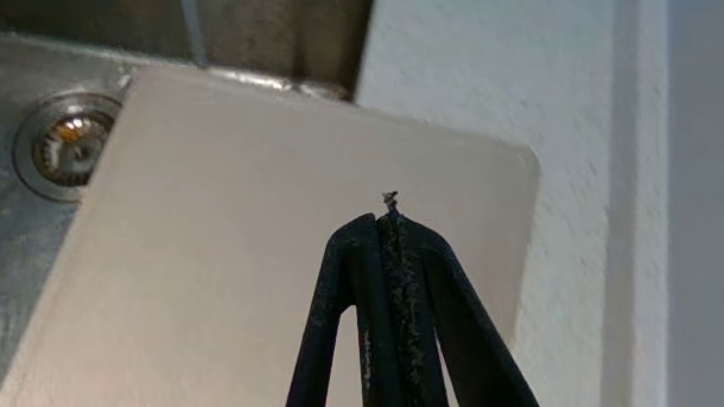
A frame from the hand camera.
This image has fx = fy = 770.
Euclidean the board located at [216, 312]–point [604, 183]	242 millimeters.
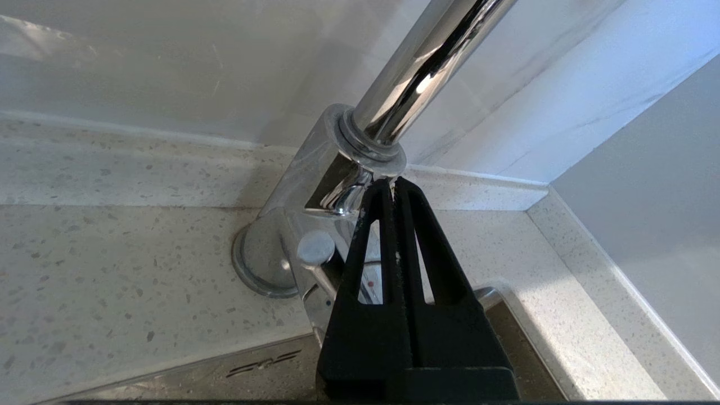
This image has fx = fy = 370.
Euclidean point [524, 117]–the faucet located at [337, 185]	260 millimeters.
